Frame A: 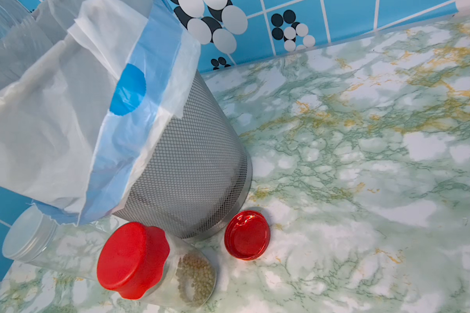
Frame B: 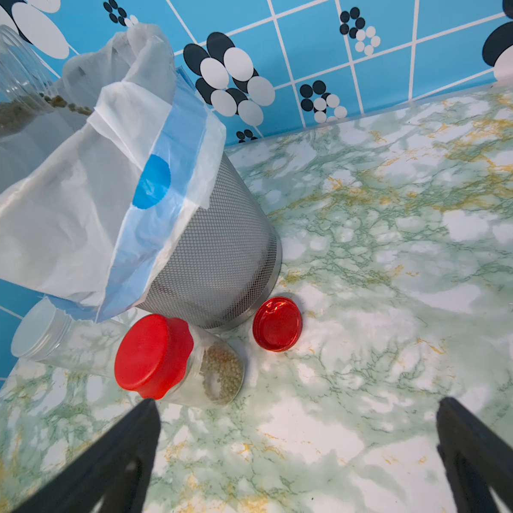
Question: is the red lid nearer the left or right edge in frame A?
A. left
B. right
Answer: A

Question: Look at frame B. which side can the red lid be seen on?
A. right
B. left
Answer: B

